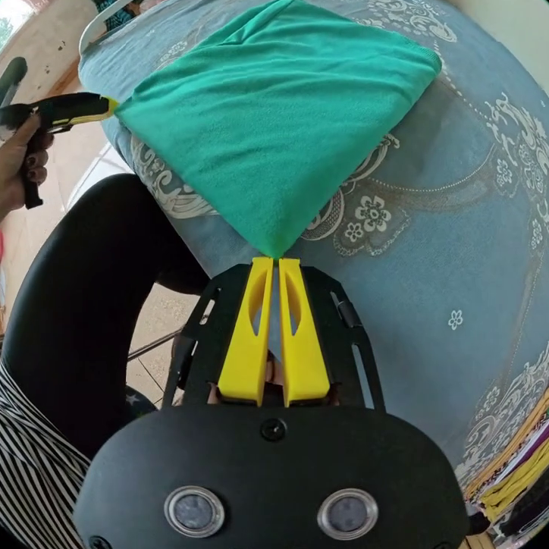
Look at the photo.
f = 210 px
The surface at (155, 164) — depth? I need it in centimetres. approx. 25.3 cm
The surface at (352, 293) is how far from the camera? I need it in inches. approx. 9.5 in
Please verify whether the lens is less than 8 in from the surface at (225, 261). no
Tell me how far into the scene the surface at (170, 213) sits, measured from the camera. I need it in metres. approx. 0.254 m
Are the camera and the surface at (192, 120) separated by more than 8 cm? yes
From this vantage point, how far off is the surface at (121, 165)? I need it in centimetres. approx. 116.3 cm
